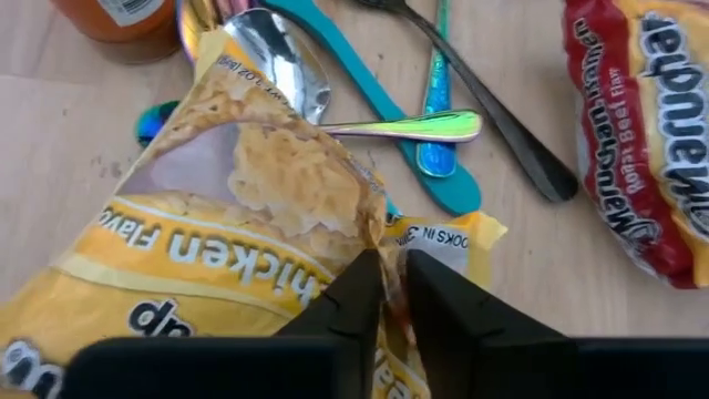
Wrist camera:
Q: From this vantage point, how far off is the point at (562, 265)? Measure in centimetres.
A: 14.9 centimetres
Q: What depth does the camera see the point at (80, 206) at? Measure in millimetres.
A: 136 millimetres
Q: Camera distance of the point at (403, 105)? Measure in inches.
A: 6.2 inches
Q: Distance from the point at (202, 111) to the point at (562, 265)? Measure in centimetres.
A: 14.7 centimetres
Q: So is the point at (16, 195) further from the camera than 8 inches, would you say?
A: No
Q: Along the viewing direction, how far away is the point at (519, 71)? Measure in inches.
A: 6.6 inches
